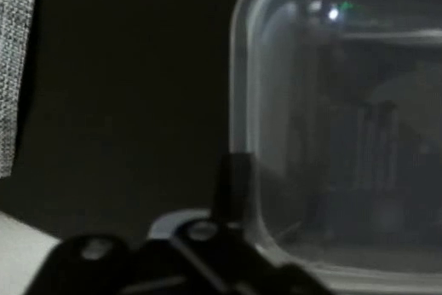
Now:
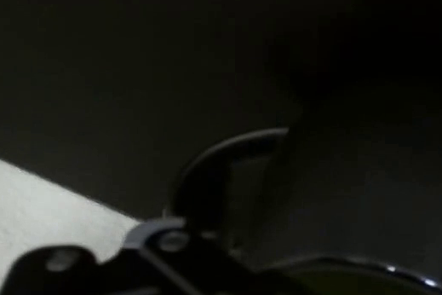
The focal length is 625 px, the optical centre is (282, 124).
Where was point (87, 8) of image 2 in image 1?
[136, 105]
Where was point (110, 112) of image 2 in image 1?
[152, 195]
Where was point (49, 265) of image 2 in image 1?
on the gripper
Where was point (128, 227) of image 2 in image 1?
out of view
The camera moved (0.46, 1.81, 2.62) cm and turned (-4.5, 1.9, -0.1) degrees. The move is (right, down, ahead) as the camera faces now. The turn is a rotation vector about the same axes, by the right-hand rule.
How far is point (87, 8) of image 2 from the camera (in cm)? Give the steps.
Match in image 1: (136, 105)
Lens distortion: small
Corrected for the turn = (136, 105) rotated by (4.5, -1.9, 0.1) degrees = (113, 55)
Disparity in y = 55 − 8 = 47 px
Pixels from centre = 55 − 124 = -69 px
Depth = (focal length × move down − pixels from centre × move ahead) / disparity = (625 × 1.81 − (-69) × 2.62) / 47 = (1131.25 − (-180.78)) / 47 = 1312.03 / 47 = 27.9 cm
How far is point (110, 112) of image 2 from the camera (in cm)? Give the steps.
Match in image 1: (152, 195)
Lens distortion: small
Corrected for the turn = (152, 195) rotated by (4.5, -1.9, 0.1) degrees = (131, 146)
Disparity in y = 146 − 112 = 34 px
Pixels from centre = 146 − 124 = 22 px
Depth = (focal length × move down − pixels from centre × move ahead) / disparity = (625 × 1.81 − 22 × 2.62) / 34 = (1131.25 − 57.64) / 34 = 1073.61 / 34 = 31.6 cm
